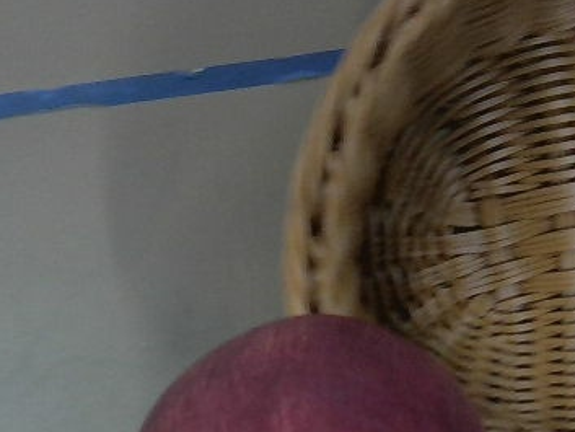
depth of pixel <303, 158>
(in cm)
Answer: Approx. 24.1 cm.
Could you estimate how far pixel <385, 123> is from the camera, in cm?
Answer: Approx. 27.5 cm.
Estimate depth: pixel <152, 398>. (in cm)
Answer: Approx. 31.0 cm.
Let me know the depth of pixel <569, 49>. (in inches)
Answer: Approx. 11.8 in.
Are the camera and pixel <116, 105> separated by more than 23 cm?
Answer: Yes.
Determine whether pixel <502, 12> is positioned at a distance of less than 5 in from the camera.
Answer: No.
